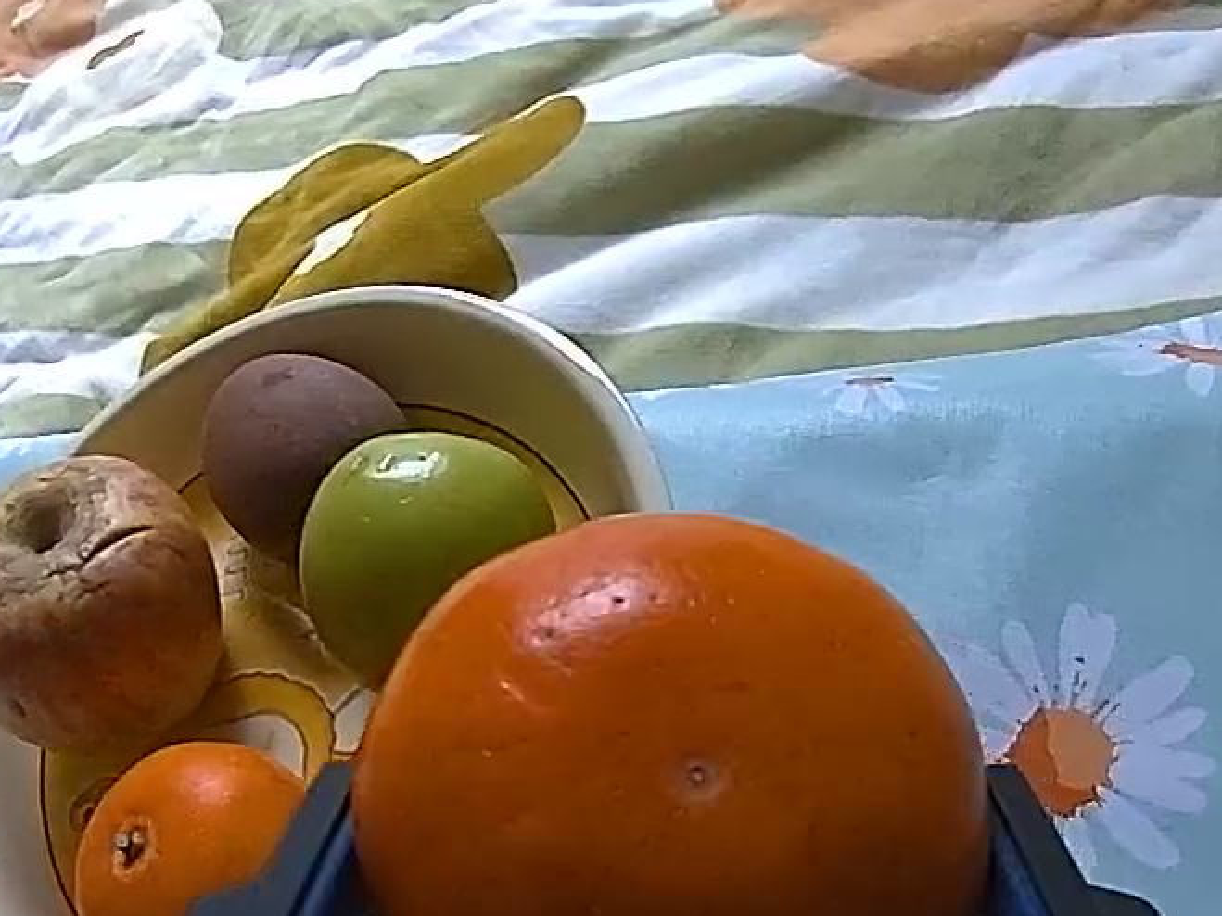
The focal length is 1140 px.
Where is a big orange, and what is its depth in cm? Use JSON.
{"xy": [664, 787], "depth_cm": 8.9}
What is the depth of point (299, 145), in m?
0.72
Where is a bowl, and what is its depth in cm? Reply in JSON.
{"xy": [458, 360], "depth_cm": 27.5}
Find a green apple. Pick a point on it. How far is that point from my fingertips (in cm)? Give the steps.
Where the fingertips would meet: pixel (673, 815), depth ≈ 12.9 cm
Green apple: pixel (407, 510), depth ≈ 21.5 cm
Ahead = object depth - fingertip depth = 21.5 - 12.9 = 8.6 cm
Right of the fingertips ≈ -5.0 cm
Down from the fingertips ≈ -3.5 cm
Total distance = √(ahead² + right² + down²) = √(8.6² + (-5.0)² + (-3.5)²) = 10.5 cm
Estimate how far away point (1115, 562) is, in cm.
23.0
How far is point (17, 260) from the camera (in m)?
0.77
